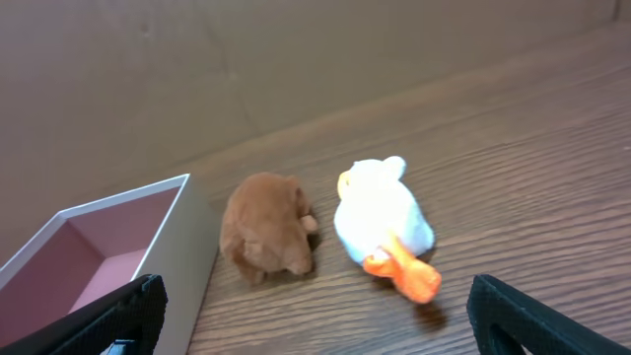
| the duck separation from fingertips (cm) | 17.4 |
